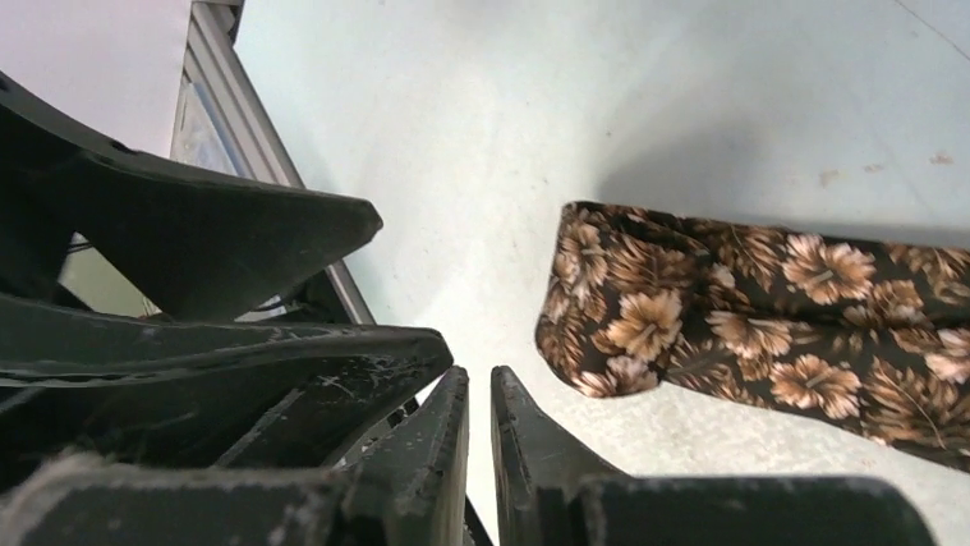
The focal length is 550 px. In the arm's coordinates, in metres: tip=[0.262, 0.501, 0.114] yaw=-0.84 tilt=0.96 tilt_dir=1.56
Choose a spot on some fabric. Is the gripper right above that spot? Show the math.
Fabric: at (849, 333)
Going straight down, the gripper lands at: (584, 331)
Offset right in the image ≈ 0.064 m
Offset up in the image ≈ 0.004 m
Image right, in the arm's axes = (cos(yaw), sin(yaw)) = (cos(-0.84), sin(-0.84)) = (0.667, -0.745)
Image up, in the arm's axes = (-sin(yaw), cos(yaw)) = (0.745, 0.667)
Move = offset right · image right + offset up · image up = 0.064 · (0.667, -0.745) + 0.004 · (0.745, 0.667) = (0.046, -0.045) m
Goal = tip + move = (0.262, 0.501) + (0.046, -0.045) = (0.308, 0.456) m
Distance to move = √(0.046² + (-0.045)²) = 0.064 m
Lined up (within 0.02 m)? 0.064 ≥ 0.02, so no
